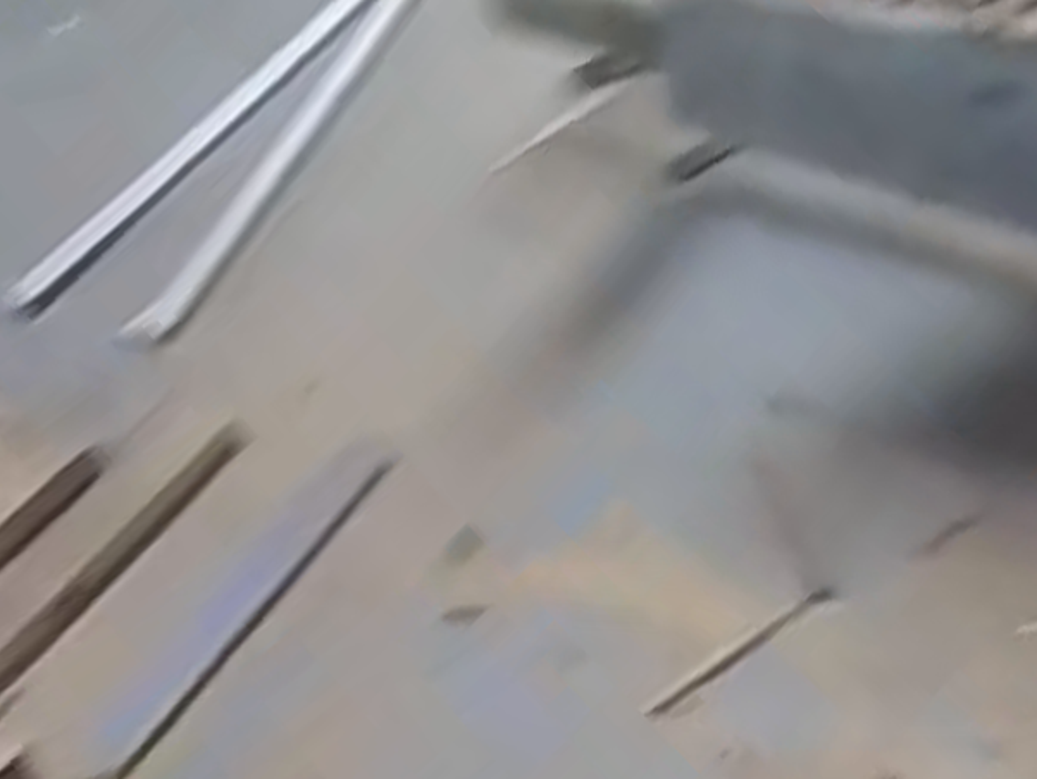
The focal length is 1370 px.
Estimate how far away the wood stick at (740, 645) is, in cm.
157.3
